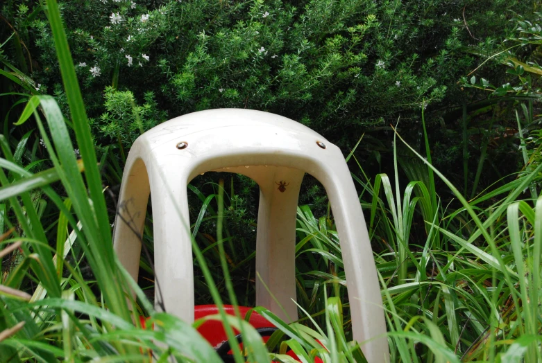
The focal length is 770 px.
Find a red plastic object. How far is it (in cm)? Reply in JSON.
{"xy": [217, 325], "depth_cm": 135.9}
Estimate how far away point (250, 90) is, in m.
1.52
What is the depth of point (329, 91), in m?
1.67
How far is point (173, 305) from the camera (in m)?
0.92
